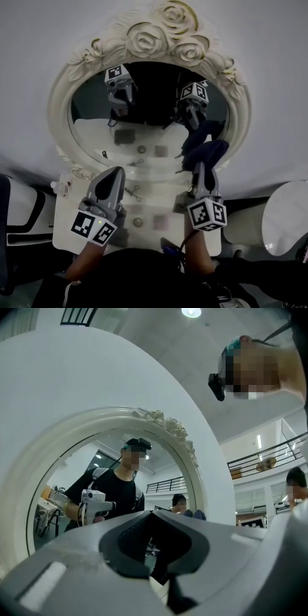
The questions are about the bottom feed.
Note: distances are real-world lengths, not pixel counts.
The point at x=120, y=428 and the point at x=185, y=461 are 25.7 centimeters apart.
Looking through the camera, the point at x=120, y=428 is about 21.3 centimeters away.
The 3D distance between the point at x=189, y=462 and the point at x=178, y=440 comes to 9.4 centimeters.
